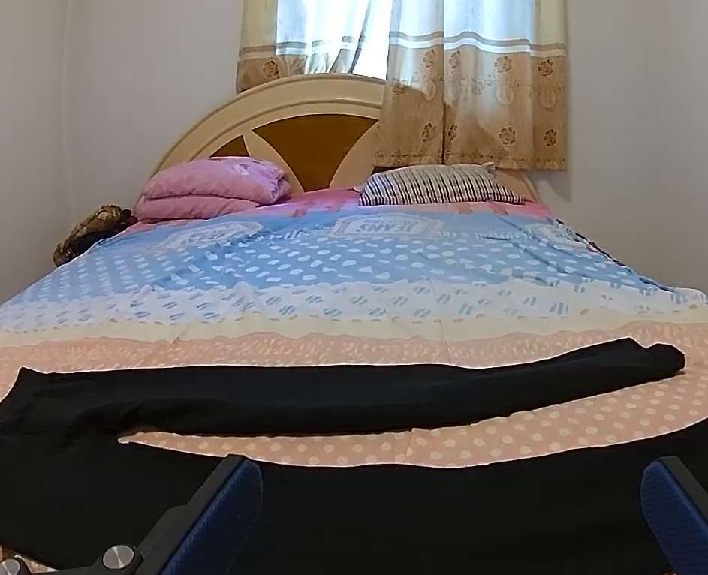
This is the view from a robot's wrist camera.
[INFO] closer to viewer point (x=97, y=513) vs point (x=682, y=338): point (x=97, y=513)
[INFO] point (x=682, y=338) / point (x=266, y=269) distance: 80 centimetres
[INFO] camera-nearest of point (x=266, y=269) and point (x=603, y=121): point (x=266, y=269)
[INFO] point (x=206, y=101) depth estimate: 204 centimetres
